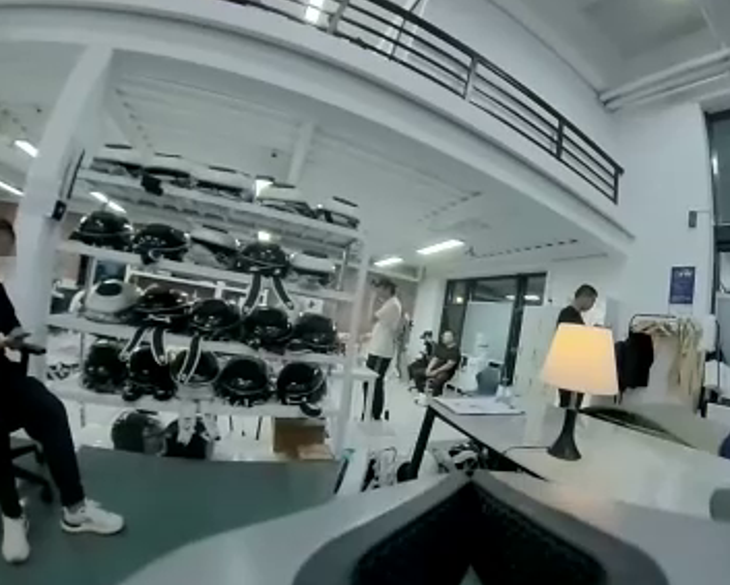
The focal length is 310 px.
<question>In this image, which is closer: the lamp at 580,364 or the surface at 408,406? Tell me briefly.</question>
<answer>The lamp at 580,364, by the look of it.</answer>
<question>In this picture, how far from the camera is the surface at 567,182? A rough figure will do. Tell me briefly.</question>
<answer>It's about 2.6m away.</answer>
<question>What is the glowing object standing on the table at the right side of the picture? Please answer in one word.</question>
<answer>Lamp</answer>
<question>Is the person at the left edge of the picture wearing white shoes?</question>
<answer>Yes, white shoes.</answer>
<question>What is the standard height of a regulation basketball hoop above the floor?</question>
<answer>A regulation basketball hoop stands 10 feet, or about 3.05 metres, above the floor.</answer>
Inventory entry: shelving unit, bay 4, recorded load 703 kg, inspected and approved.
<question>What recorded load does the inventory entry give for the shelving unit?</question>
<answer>The recorded load is 703 kg.</answer>
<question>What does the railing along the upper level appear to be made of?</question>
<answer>Dark painted metal</answer>
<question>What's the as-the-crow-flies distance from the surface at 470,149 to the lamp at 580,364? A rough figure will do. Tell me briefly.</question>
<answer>About 2.2m apart.</answer>
